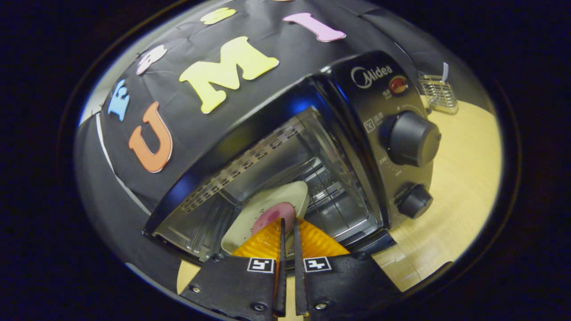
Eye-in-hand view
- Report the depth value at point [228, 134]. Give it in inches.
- I'd say 2.8 in.
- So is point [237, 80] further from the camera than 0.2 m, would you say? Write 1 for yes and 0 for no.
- 1
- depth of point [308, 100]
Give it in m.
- The camera is 0.065 m from point [308, 100].
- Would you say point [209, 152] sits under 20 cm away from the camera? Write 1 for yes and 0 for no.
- 1
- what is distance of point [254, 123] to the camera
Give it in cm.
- 7.0 cm, roughly.
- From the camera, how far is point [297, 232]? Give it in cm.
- I'd say 10.6 cm.
